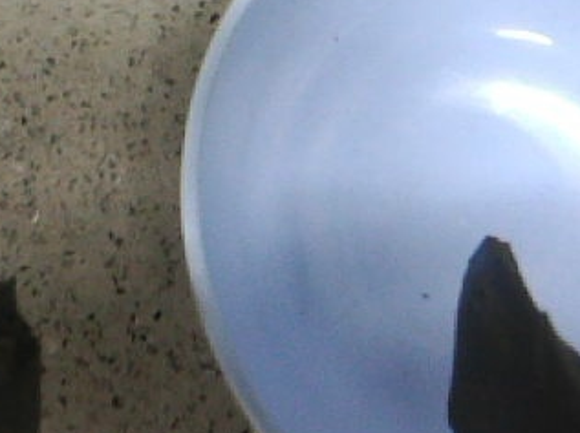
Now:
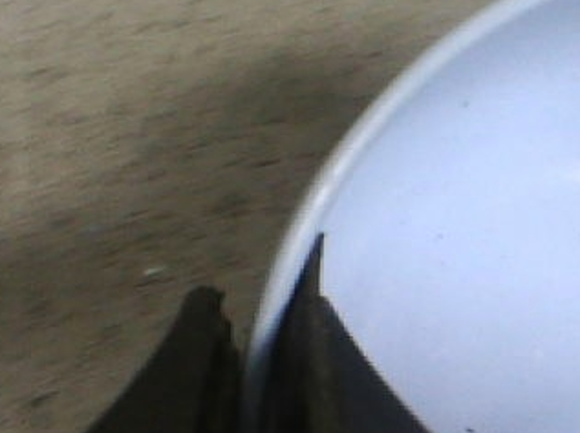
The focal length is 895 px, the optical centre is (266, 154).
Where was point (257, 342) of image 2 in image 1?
on the gripper
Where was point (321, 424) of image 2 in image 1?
on the gripper
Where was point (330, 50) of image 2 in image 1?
out of view
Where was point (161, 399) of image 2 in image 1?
on the gripper
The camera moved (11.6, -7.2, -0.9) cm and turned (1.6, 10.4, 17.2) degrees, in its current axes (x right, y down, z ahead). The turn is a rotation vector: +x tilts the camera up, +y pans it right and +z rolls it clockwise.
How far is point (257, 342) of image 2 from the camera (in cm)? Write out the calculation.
Match in image 1: it moves with the camera, so can't triangulate
Depth by eye ~ 12.1 cm
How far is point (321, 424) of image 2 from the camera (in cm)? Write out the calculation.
Match in image 1: it moves with the camera, so can't triangulate
Depth by eye ~ 8.8 cm
